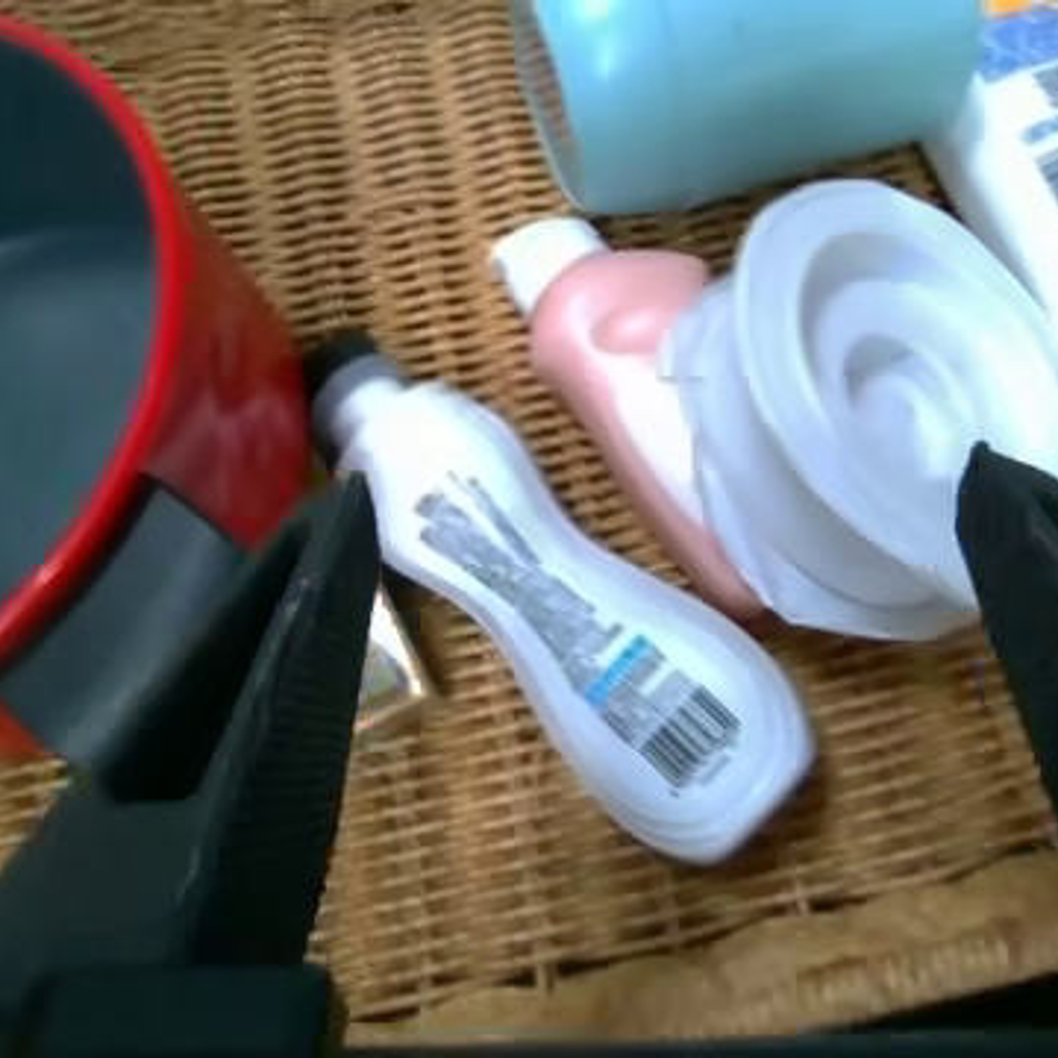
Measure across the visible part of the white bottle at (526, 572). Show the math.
Real size ≈ 15.1 cm
Edge pixels: (310, 356), (767, 813)
Size in pixels = √((767 - 310)² + (813 - 356)²) = 646 px
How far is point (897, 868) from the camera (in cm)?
22.3
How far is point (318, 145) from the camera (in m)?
0.274
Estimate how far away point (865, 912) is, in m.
0.206
